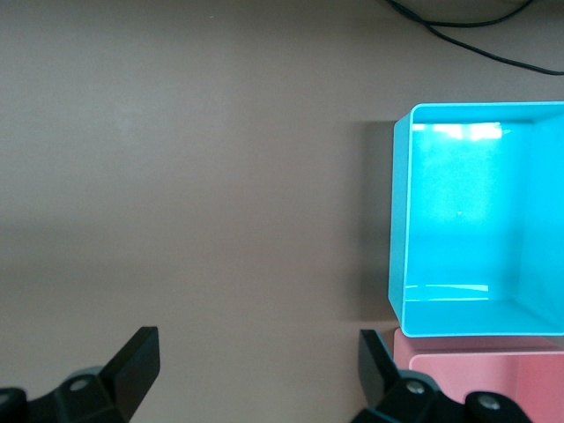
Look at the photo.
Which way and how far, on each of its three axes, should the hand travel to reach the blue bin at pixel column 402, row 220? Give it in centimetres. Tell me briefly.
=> The fingertips need to go 18.1 cm to the right, 1.2 cm up and 32.0 cm forward.
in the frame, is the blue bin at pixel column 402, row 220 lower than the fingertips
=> No.
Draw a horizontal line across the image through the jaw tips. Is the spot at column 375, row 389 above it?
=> No.
